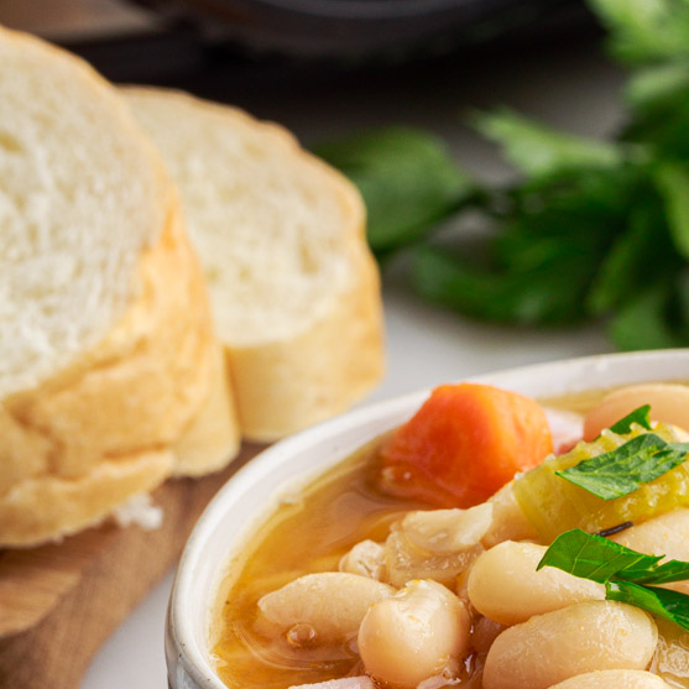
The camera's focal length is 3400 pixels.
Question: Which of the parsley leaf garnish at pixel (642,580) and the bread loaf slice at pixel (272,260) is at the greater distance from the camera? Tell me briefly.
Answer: The bread loaf slice is farther.

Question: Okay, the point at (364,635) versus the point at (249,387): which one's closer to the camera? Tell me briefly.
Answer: the point at (364,635)

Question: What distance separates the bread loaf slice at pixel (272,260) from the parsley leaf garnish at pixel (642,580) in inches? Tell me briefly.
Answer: Straight line: 6.5 in.

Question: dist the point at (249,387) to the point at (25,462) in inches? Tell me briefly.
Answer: Looks like 2.4 in.

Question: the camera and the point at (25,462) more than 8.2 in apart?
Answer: yes

